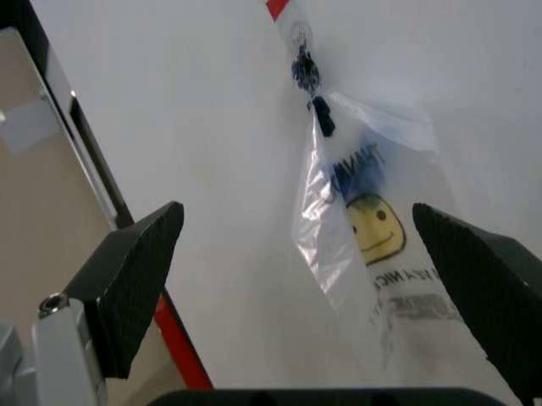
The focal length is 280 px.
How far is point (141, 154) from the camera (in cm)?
78.1
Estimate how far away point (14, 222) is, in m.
1.586
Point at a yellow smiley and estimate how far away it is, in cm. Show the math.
Location: (378, 232)
Endpoints: (355, 233), (397, 217)
Span in pixels = √((397 - 355)² + (233 - 217)²) = 45 px
Physical span ≈ 6.9 cm
Depth = focal length × physical span / span in pixels = 280 × 6.9 / 45 = 42.9 cm
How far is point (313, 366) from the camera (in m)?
0.618
